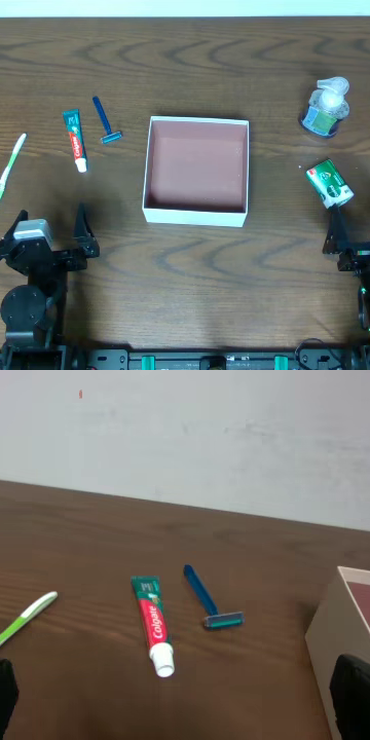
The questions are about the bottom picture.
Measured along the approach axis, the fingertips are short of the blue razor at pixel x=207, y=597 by 9.9 inches.
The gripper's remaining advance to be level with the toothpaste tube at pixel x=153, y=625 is 7.6 inches.
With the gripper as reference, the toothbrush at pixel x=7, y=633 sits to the left.
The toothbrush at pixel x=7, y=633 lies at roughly 12.2 inches from the camera.
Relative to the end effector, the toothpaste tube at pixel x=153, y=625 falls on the left.
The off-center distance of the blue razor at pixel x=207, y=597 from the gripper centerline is 1.8 inches to the right.
